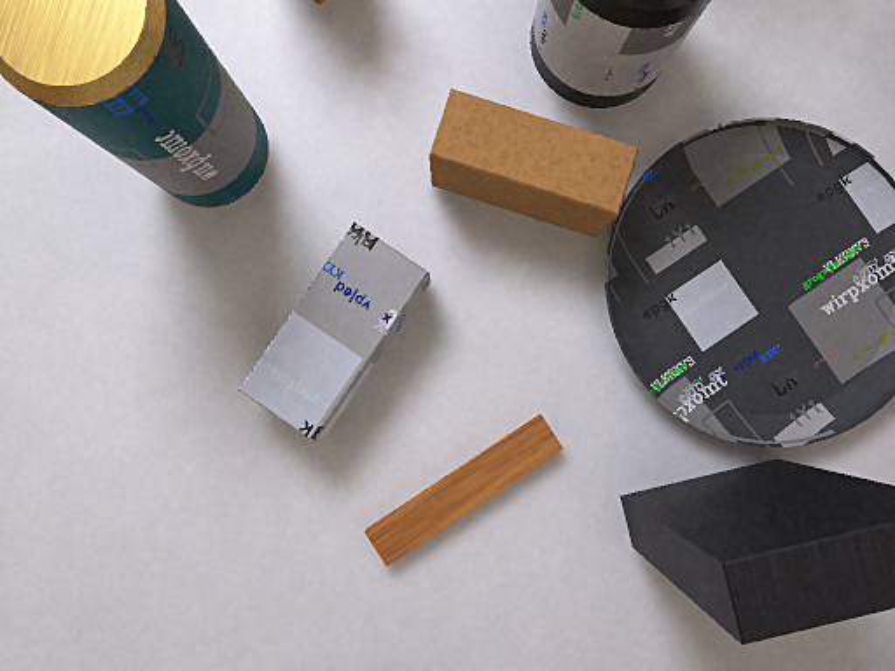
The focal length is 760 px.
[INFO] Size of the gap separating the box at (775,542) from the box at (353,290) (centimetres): 12.2
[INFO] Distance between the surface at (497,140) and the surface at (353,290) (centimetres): 8.3
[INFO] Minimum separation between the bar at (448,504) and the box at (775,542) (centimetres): 3.3
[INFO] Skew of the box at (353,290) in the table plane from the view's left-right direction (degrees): 56
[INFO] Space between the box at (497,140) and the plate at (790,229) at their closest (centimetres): 0.5
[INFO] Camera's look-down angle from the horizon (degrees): 86
